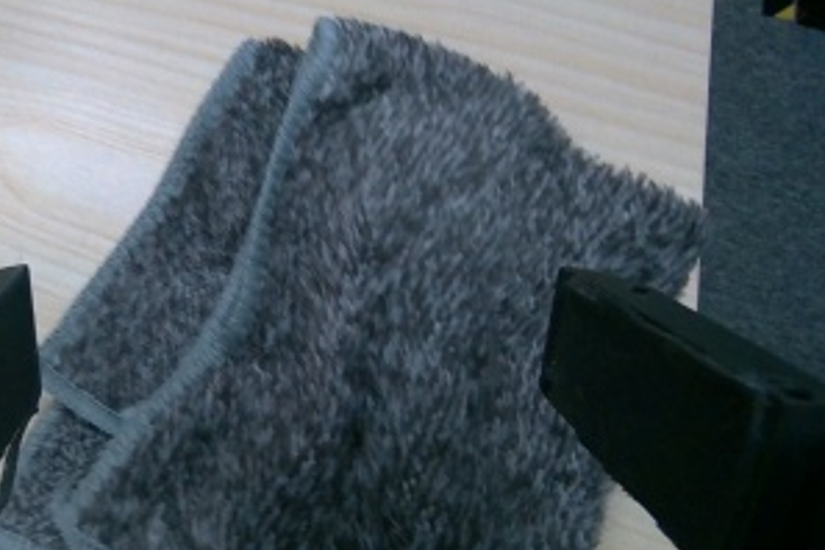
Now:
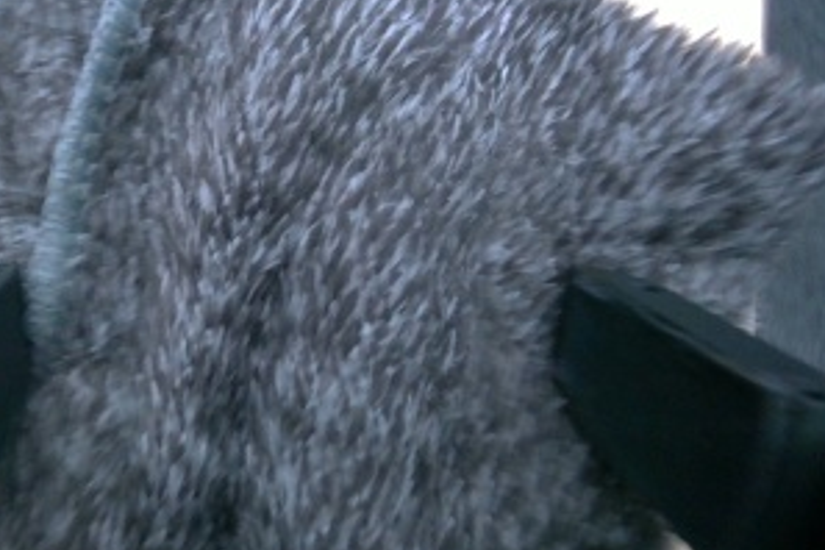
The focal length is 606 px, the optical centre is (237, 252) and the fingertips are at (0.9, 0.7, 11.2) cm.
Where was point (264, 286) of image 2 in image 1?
[376, 303]
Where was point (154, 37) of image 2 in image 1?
[301, 156]
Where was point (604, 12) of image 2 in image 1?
[567, 154]
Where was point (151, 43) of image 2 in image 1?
[300, 159]
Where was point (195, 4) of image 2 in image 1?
[326, 138]
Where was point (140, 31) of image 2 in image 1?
[294, 152]
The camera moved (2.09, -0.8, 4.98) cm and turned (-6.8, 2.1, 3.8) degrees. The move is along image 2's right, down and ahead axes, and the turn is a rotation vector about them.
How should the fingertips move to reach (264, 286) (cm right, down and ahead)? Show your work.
Match in image 1: (376, 303)
Lens distortion: small
With the camera's turn undone = (376, 303) rotated by (6.8, -2.1, -3.8) degrees = (353, 222)
Parallax in x = 353 - 264 = 89 px
Pixels from centre = 353 - 237 = 116 px
Depth = (focal length * move right - pixels from centre * move ahead) / parallax = (606 * 2.09 - 116 * 4.98) / 89 = (1266.54 - 577.68) / 89 = 688.86 / 89 = 7.7 cm
Right of the camera = (x - centre x) * depth / focal length = (264 - 237) * 7.7 / 606 = 0.3 cm
Down from the camera = (y - centre y) * depth / focal length = (286 - 252) * 7.7 / 606 = 0.4 cm
From the fingertips = (right, down, depth) - fingertips = (0.3, 0.4, 7.7) - (0.9, 0.7, 11.2) = (-0.6, -0.3, -3.5) cm
Between the fingers? maybe
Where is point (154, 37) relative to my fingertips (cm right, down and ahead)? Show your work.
Match in image 1: (301, 156)
Lens distortion: small
With the camera's turn undone = (301, 156) rotated by (6.8, -2.1, -3.8) degrees = (271, 78)
Parallax in x = 271 - 154 = 117 px
Pixels from centre = 271 - 237 = 34 px
Depth = (focal length * move right - pixels from centre * move ahead) / parallax = (606 * 2.09 - 34 * 4.98) / 117 = (1266.54 - 169.32) / 117 = 1097.22 / 117 = 9.4 cm
Right of the camera = (x - centre x) * depth / focal length = (154 - 237) * 9.4 / 606 = -1.3 cm
Down from the camera = (y - centre y) * depth / focal length = (37 - 252) * 9.4 / 606 = -3.3 cm
From the fingertips = (right, down, depth) - fingertips = (-1.3, -3.3, 9.4) - (0.9, 0.7, 11.2) = (-2.2, -4.0, -1.8) cm
Between the fingers? no
